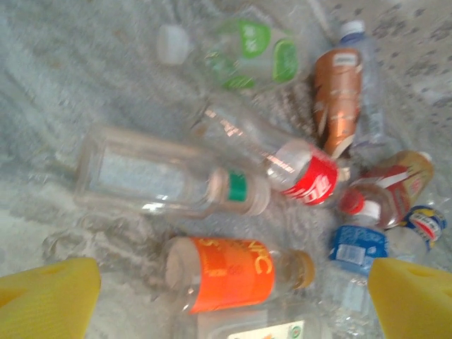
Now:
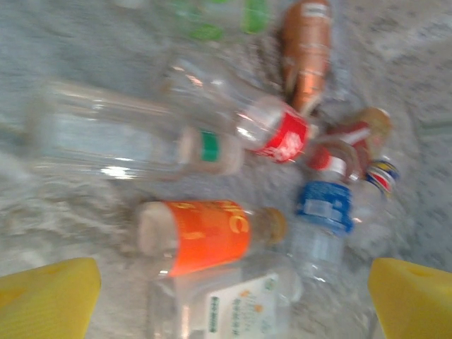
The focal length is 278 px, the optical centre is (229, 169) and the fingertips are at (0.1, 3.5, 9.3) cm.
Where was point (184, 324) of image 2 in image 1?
out of view
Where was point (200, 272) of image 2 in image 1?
[221, 312]
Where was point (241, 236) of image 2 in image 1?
[265, 278]
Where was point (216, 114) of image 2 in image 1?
[246, 156]
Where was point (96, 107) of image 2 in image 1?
[137, 149]
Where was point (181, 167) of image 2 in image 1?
[209, 205]
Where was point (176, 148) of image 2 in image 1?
[205, 187]
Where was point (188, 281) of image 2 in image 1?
[210, 320]
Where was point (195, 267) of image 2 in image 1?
[217, 305]
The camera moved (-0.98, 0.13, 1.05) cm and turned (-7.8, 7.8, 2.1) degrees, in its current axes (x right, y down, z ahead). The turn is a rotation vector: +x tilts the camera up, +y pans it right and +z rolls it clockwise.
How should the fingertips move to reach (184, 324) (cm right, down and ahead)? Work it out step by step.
Same point in image 1: out of view, so can't triangulate
Depth ≈ 21.2 cm
Right of the camera = (x - centre x) × depth / focal length = (184 - 229) × 21.2 / 278 = -3.4 cm
Down from the camera = (y - centre y) × depth / focal length = (324 - 169) × 21.2 / 278 = 11.8 cm
From the fingertips = (right, down, depth) - fingertips = (-3.4, 11.8, 21.2) - (0.1, 3.5, 9.3) = (-3.5, 8.3, 11.9) cm
Between the fingers? no
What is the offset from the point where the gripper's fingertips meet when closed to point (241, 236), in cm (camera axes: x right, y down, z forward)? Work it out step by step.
Same point in image 1: (265, 278)
Lens distortion: small
Corrected for the turn = (265, 278) rotated by (7.8, -7.8, -2.1) degrees = (229, 235)
Shift in x = 229 - 241 = -12 px
Pixels from centre = 229 - 229 = 0 px
Depth = (focal length × move right - pixels from centre × move ahead) / shift = (278 × (-0.98) - 0 × 1.05) / (-12) = (-272.44 - 0) / (-12) = -272.44 / (-12) = 22.7 cm
Right of the camera = (x - centre x) × depth / focal length = (241 - 229) × 22.7 / 278 = 1.0 cm
Down from the camera = (y - centre y) × depth / focal length = (236 - 169) × 22.7 / 278 = 5.5 cm
From the fingertips = (right, down, depth) - fingertips = (1.0, 5.5, 22.7) - (0.1, 3.5, 9.3) = (0.9, 2.0, 13.4) cm
Between the fingers? no
